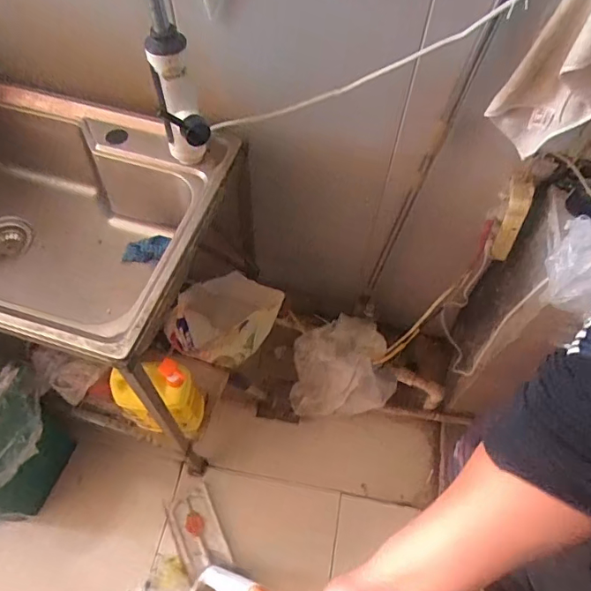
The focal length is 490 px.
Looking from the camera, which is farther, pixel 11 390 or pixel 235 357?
pixel 235 357

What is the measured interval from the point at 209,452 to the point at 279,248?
0.577 m

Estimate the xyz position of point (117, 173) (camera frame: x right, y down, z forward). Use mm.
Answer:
(-333, -229, 918)

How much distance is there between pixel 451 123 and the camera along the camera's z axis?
820mm

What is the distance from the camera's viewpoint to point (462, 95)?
30.62 inches

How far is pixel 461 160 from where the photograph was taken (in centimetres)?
89.4

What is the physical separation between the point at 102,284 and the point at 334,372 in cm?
60.8

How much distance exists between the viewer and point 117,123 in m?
0.919

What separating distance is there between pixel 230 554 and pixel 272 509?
14.2 cm

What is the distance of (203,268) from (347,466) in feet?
2.126

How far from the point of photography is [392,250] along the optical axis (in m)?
1.199

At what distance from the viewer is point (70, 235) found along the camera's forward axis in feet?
3.266

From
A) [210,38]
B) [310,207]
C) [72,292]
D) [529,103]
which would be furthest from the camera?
[310,207]

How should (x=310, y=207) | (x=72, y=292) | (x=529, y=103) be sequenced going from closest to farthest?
(x=529, y=103) < (x=72, y=292) < (x=310, y=207)

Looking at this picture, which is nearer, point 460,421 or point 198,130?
point 198,130

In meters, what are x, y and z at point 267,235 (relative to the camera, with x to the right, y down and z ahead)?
(-0.071, -0.155, 1.258)

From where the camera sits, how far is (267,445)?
134.3 centimetres

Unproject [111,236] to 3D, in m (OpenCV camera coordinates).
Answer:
(-0.373, -0.119, 0.993)

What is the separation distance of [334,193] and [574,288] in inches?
20.58

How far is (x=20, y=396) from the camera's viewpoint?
956 mm

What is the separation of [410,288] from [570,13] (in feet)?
2.534

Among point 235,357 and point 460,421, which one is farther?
point 460,421

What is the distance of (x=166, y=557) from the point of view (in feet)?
3.857
